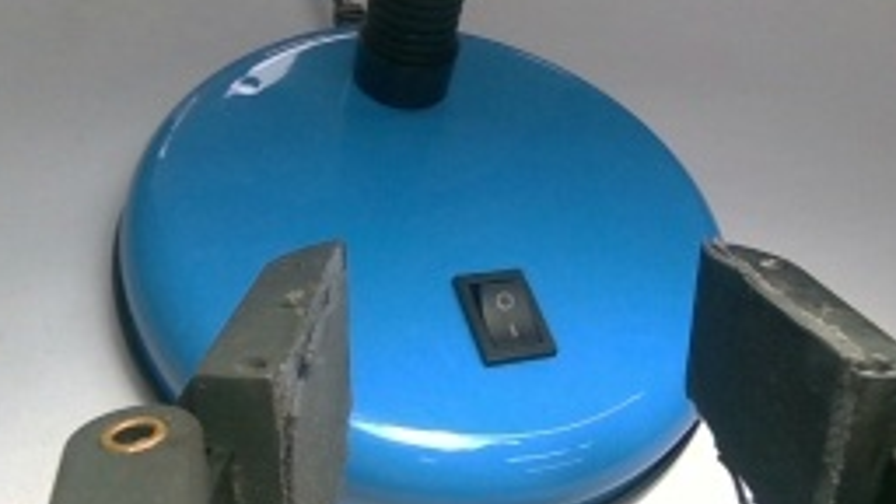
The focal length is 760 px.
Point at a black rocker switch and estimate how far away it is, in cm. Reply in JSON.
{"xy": [502, 316], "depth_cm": 14.8}
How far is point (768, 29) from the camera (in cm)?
29.8
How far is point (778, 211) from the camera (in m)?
0.230
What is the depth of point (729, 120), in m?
0.255
